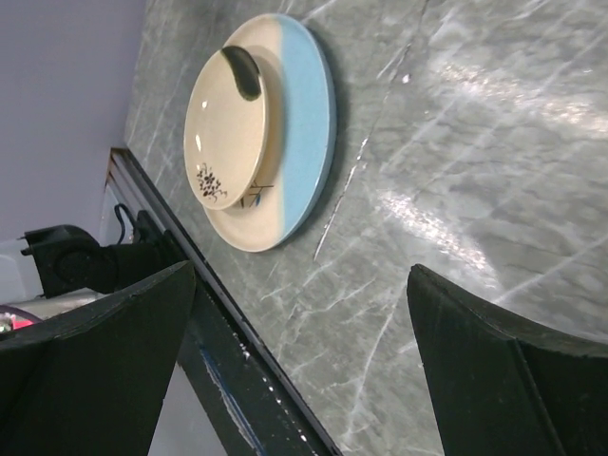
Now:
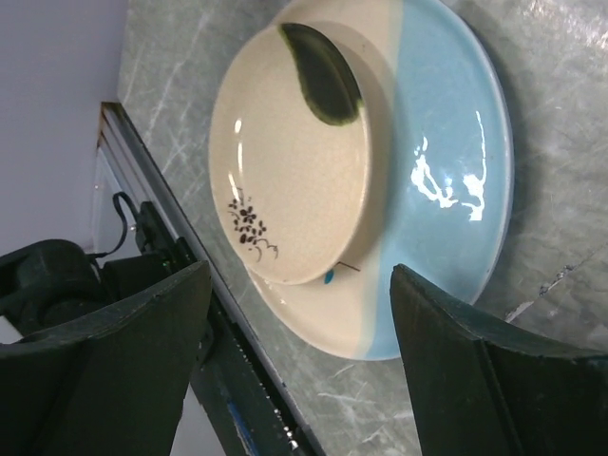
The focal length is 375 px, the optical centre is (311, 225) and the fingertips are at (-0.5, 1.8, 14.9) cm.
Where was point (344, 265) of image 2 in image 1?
[265, 187]
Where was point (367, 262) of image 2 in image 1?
[276, 180]
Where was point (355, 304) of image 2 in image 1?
[273, 209]
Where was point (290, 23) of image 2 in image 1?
[227, 47]
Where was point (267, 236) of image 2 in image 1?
[221, 187]
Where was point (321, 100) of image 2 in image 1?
[246, 88]
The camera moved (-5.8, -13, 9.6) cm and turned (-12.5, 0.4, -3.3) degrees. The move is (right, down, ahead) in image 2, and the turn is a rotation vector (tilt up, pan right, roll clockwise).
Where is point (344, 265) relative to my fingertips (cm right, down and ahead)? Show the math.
In image 1: (265, 187)
Lens distortion: small
With the camera's turn undone = (265, 187) rotated by (12.5, -0.4, 3.3) degrees = (265, 98)
Parallax in y = 98 - 265 = -167 px
Pixels from centre = 98 - 225 = -127 px
Depth = (focal length × move down - pixels from centre × move ahead) / parallax = (375 × (-13) - (-127) × 9.6) / (-167) = (-4875 - (-1219.2)) / (-167) = -3655.8 / (-167) = 21.9 cm
Right of the camera = (x - centre x) × depth / focal length = (344 - 311) × 21.9 / 375 = 1.9 cm
Down from the camera = (y - centre y) × depth / focal length = (265 - 225) × 21.9 / 375 = 2.3 cm
Offset = (right, down, depth) - fingertips = (1.9, 2.3, 21.9) - (-0.5, 1.8, 14.9) = (2.4, 0.5, 7.0) cm
Between the fingers? no
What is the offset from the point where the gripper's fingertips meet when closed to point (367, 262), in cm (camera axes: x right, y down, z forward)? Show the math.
In image 1: (276, 180)
Lens distortion: small
With the camera's turn undone = (276, 180) rotated by (12.5, -0.4, 3.3) degrees = (277, 91)
Parallax in y = 91 - 262 = -171 px
Pixels from centre = 91 - 225 = -134 px
Depth = (focal length × move down - pixels from centre × move ahead) / parallax = (375 × (-13) - (-134) × 9.6) / (-171) = (-4875 - (-1286.4)) / (-171) = -3588.6 / (-171) = 21.0 cm
Right of the camera = (x - centre x) × depth / focal length = (367 - 311) × 21.0 / 375 = 3.1 cm
Down from the camera = (y - centre y) × depth / focal length = (262 - 225) × 21.0 / 375 = 2.1 cm
Offset = (right, down, depth) - fingertips = (3.1, 2.1, 21.0) - (-0.5, 1.8, 14.9) = (3.6, 0.3, 6.1) cm
Between the fingers? no
